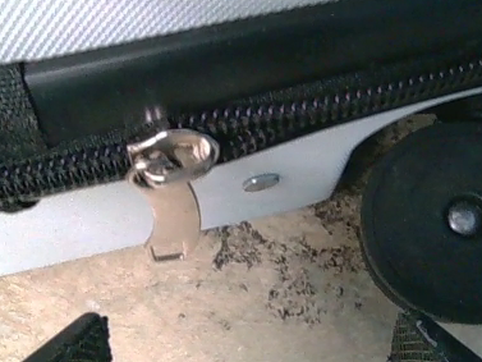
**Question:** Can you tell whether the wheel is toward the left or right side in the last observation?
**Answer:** right

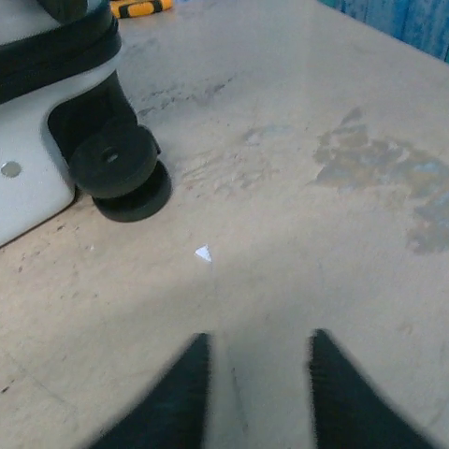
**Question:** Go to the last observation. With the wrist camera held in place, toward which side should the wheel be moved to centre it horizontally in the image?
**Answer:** right

